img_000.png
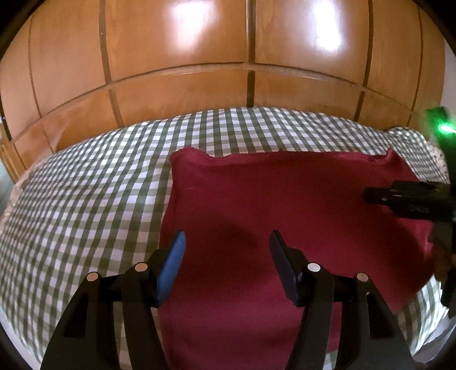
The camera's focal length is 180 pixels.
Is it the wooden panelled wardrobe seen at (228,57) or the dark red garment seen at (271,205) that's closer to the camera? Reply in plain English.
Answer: The dark red garment is closer.
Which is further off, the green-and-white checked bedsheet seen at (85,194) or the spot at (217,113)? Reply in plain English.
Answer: The farther one is the spot at (217,113).
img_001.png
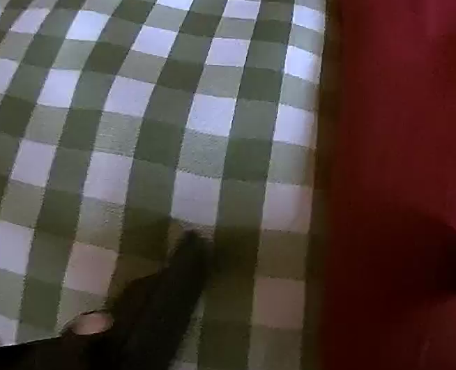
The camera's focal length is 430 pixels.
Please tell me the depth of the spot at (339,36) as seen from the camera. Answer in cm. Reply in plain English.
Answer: The spot at (339,36) sits about 17 cm away.
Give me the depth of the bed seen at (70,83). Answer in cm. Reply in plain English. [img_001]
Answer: About 15 cm.
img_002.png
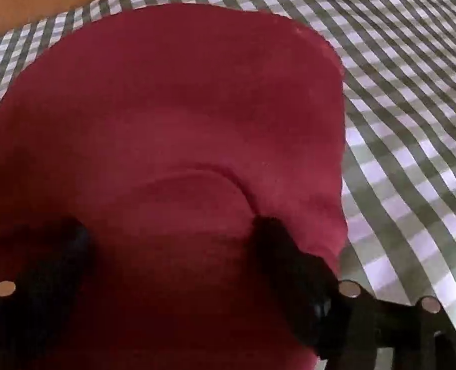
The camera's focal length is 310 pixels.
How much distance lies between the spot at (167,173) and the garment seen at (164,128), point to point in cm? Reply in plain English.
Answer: The distance is about 2 cm.
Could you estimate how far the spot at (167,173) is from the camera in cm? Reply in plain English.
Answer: The camera is 11 cm from the spot at (167,173).
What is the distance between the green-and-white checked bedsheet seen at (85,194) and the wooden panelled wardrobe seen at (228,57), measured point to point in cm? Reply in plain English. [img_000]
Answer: About 39 cm.
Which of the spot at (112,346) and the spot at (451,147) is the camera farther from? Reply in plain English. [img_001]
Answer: The spot at (451,147).
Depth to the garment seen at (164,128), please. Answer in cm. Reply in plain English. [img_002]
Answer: The depth is 11 cm.
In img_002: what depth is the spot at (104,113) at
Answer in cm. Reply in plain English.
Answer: Close to 11 cm.
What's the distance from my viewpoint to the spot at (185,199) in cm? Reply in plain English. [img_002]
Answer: It's 10 cm away.
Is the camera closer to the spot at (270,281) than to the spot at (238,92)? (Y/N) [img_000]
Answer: Y.
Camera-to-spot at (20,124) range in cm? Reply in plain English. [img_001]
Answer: It's about 14 cm away.
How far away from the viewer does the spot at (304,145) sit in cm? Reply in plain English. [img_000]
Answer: 28 cm from the camera.
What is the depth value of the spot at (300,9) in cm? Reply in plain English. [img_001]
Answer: The depth is 18 cm.
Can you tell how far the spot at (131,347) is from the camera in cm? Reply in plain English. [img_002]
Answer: I'd say 8 cm.
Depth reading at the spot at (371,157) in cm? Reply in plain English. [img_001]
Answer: The depth is 14 cm.
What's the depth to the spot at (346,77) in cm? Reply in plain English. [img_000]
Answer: The camera is 33 cm from the spot at (346,77).
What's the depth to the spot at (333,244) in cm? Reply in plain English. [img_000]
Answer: About 14 cm.
